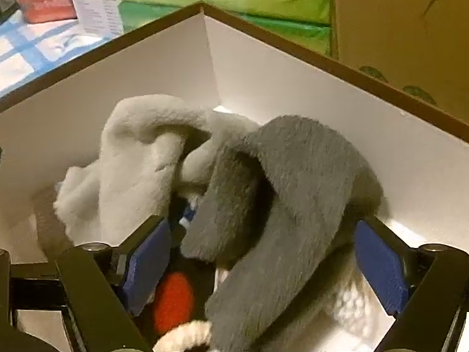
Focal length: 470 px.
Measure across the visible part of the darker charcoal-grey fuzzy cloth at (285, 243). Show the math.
Actual span ≈ 10.6 cm
Endpoints: (198, 207), (350, 271)
Apparent span = √((350 - 198)² + (271 - 207)²) = 165 px
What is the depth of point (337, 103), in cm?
32.8
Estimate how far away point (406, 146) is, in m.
0.293
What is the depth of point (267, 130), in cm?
27.0
